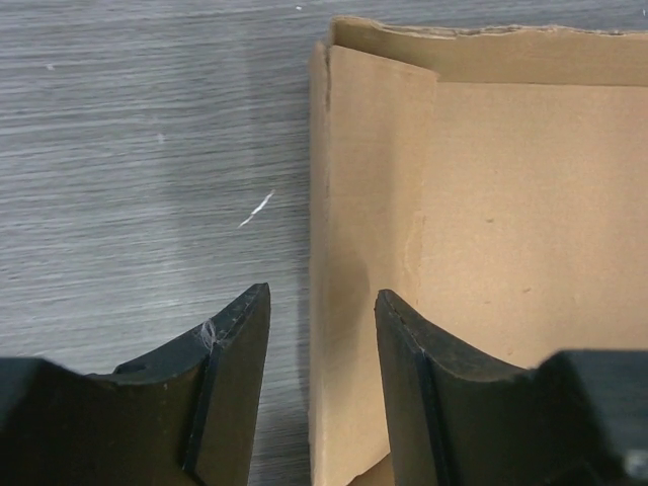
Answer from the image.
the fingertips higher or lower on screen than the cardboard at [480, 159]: lower
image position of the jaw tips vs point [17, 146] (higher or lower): lower
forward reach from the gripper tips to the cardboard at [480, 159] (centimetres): 8
